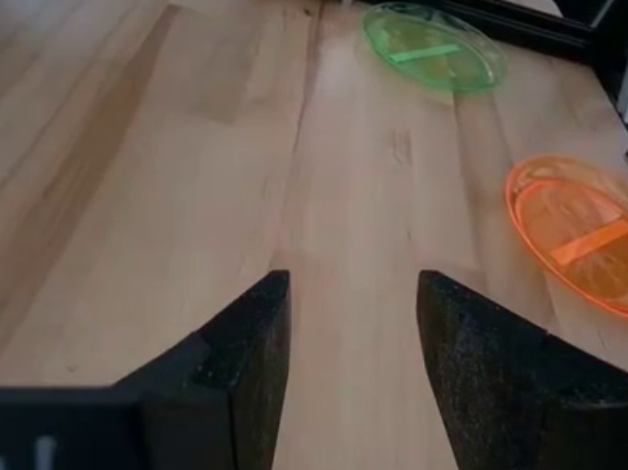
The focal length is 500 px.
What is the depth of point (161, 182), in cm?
31.5
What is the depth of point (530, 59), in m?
0.569
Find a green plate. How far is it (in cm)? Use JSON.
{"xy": [438, 51], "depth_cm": 52.0}
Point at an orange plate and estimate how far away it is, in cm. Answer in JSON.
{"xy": [599, 235], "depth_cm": 38.1}
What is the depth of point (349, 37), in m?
0.499
